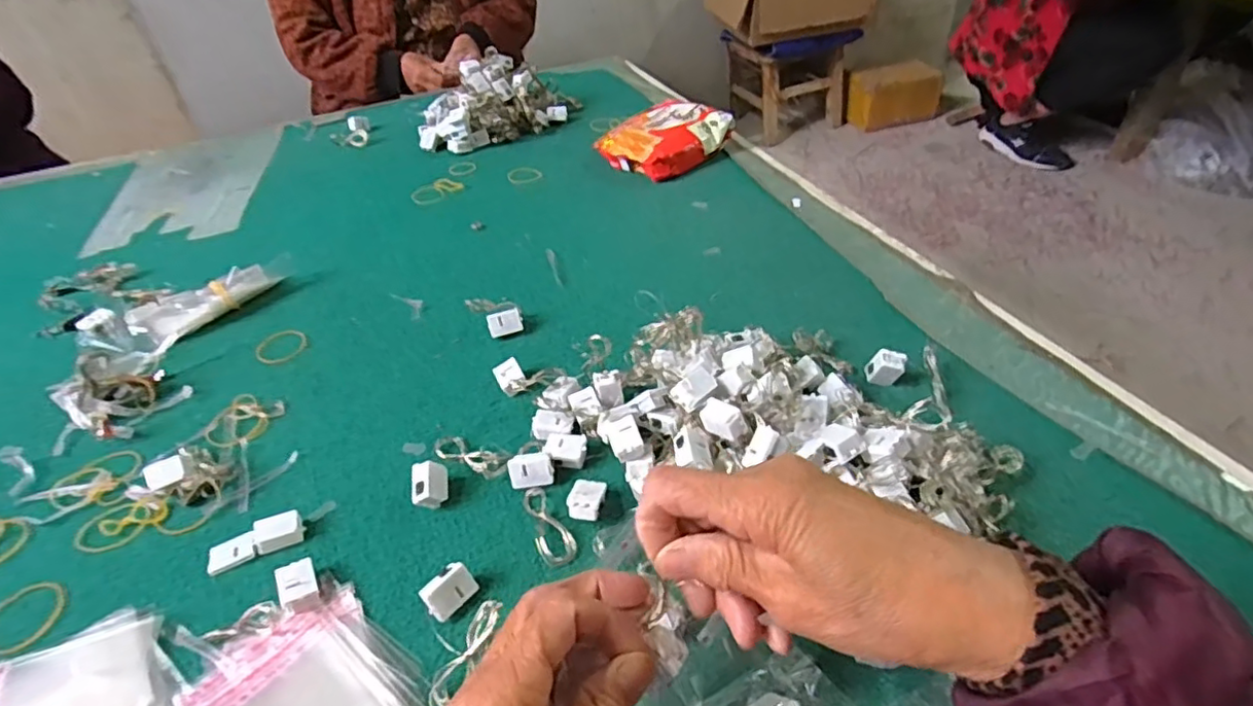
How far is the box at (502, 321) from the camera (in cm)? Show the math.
Opposite edges: (487, 328), (523, 318)
Actual span ≈ 3.1 cm
Apparent span = √((523 − 487)² + (328 − 318)²) = 37 px
Focal length ≈ 630 px
Distance = focal length × actual span ÷ apparent span = 630 × 3.1 ÷ 37 = 52.8 cm
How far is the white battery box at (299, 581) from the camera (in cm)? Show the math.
Opposite edges: (291, 563), (303, 611)
Actual span ≈ 2.8 cm
Apparent span = √((303 − 291)² + (611 − 563)²) = 49 px
Distance = focal length × actual span ÷ apparent span = 630 × 2.8 ÷ 49 = 36.0 cm
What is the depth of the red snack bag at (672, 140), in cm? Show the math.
Opposite edges: (613, 167), (726, 111)
Actual span ≈ 15.5 cm
Apparent span = √((726 − 613)² + (167 − 111)²) = 126 px
Distance = focal length × actual span ÷ apparent span = 630 × 15.5 ÷ 126 = 77.5 cm
